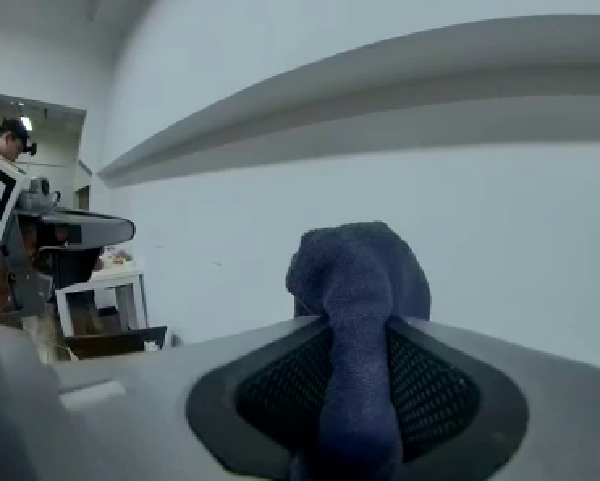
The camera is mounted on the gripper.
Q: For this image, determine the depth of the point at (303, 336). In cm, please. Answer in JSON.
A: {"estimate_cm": 9.4}
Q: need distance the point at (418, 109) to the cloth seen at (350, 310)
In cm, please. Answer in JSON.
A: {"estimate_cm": 48.9}
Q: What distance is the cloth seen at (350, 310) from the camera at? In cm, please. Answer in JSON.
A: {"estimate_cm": 10.3}
